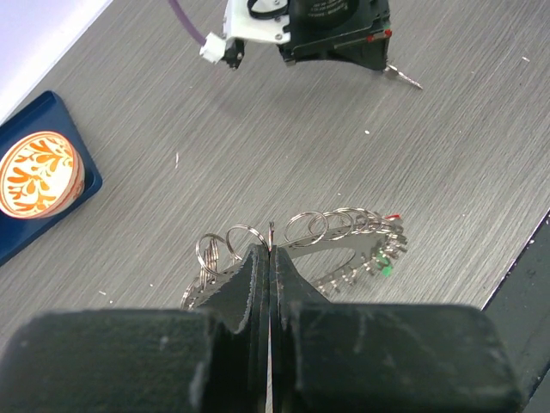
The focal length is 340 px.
Find the distance between point (357, 281) and the camera. No need to be exact. roughly 0.34 m
Of the two, point (504, 151) and point (102, 56), which is closest to the camera? point (504, 151)
Please give distance of point (504, 151) from point (357, 281). No need to be exact. roughly 0.20 m
Let me know the depth of point (41, 98). No need to be exact. roughly 0.51 m
How far into the scene is point (477, 286), counting from the camera? No need to be exact. roughly 0.31 m
